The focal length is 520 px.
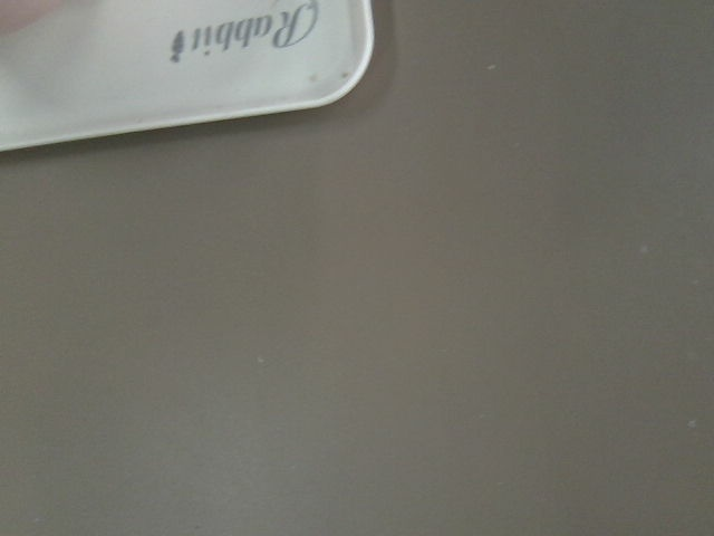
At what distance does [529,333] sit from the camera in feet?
0.89

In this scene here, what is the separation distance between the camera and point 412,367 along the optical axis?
287 mm

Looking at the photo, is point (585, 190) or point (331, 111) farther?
point (331, 111)

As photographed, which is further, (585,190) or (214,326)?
(214,326)

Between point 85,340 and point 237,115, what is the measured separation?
0.18 m

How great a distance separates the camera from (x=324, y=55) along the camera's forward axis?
0.27m

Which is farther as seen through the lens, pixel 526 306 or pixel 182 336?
pixel 182 336

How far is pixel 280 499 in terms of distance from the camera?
316 millimetres

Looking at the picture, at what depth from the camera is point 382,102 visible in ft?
0.89

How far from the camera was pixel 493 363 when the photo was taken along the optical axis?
27.7cm

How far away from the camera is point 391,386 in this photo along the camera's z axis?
0.956 feet

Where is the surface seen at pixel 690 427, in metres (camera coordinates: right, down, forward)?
(0.166, 0.078, 0.258)

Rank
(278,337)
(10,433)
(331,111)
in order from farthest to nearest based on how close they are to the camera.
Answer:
(10,433)
(278,337)
(331,111)

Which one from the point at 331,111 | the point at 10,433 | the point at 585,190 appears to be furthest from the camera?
the point at 10,433

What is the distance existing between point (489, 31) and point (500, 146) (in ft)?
0.18

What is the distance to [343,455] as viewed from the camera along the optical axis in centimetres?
30.3

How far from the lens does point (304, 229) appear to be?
0.957 ft

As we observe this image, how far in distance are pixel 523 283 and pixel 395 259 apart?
0.07m

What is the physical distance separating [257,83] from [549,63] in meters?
0.15

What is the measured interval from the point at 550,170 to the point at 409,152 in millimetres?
71

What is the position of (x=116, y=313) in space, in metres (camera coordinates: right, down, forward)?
(-0.152, 0.027, 0.327)

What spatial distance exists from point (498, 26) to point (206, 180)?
0.580ft

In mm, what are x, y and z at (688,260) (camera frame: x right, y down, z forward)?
(159, -5, 249)
